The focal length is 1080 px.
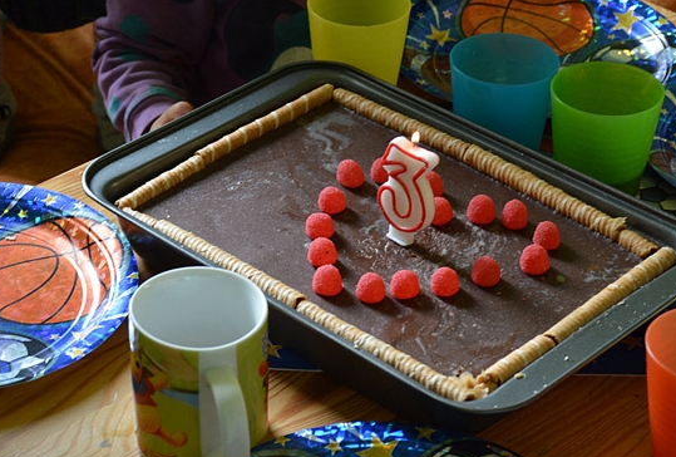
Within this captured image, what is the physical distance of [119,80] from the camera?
110 cm

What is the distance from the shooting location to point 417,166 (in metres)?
0.78

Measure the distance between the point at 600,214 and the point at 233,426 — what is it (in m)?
0.35

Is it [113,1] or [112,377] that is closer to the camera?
[112,377]

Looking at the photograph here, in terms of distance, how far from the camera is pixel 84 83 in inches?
76.0

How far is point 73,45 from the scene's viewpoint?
2004 millimetres

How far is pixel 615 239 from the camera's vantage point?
2.67 feet

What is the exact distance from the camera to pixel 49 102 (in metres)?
1.89

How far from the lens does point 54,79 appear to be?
6.34ft

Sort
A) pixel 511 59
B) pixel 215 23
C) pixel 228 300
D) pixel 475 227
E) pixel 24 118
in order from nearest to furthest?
pixel 228 300, pixel 475 227, pixel 511 59, pixel 215 23, pixel 24 118

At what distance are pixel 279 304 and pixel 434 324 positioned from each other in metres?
0.11

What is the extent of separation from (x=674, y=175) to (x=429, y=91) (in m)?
0.25

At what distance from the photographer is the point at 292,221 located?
0.83 meters

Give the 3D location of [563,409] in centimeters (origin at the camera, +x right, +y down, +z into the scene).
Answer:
(15, 12, 74)

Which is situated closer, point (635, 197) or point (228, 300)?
point (228, 300)

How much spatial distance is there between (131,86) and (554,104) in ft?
1.43

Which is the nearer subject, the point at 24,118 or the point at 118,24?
the point at 118,24

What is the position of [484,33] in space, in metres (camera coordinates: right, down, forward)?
(0.15, -0.20, 1.12)

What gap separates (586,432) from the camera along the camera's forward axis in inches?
28.4

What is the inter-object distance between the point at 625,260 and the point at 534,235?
0.22 ft

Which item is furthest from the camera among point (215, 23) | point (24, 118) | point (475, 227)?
point (24, 118)

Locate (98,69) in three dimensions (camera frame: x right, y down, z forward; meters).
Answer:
(-0.26, -0.17, 1.15)

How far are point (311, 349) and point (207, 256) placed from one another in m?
0.11
